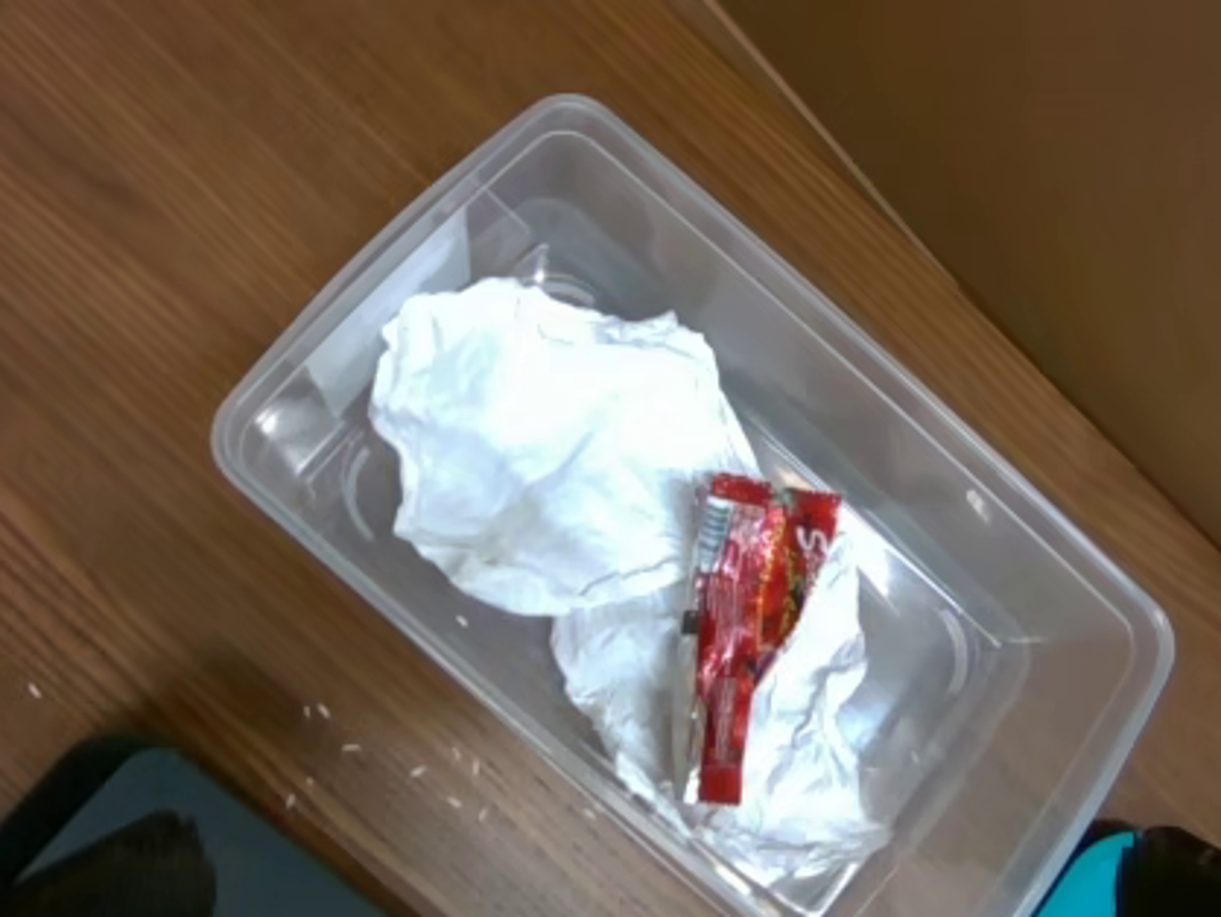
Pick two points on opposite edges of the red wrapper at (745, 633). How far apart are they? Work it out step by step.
Real size ≈ 13.1 cm
Opposite edges: (713, 800), (774, 488)
Apparent size = √((774 - 713)² + (800 - 488)²) = 318 px
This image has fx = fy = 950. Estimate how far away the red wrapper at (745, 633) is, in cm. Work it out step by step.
Depth = focal length · real size / apparent size = 950 · 13.1 / 318 = 39.1 cm
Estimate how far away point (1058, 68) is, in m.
0.367
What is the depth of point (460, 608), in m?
0.397
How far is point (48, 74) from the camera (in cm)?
40.1
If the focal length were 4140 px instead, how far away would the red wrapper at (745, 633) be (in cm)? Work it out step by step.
Depth = focal length · real size / apparent size = 4140 · 13.1 / 318 = 170.5 cm
